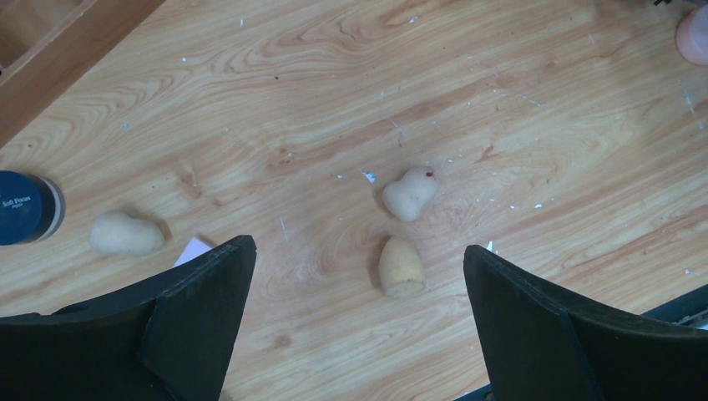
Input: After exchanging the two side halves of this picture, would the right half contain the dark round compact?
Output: yes
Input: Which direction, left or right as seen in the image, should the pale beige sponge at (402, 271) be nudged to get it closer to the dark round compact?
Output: left
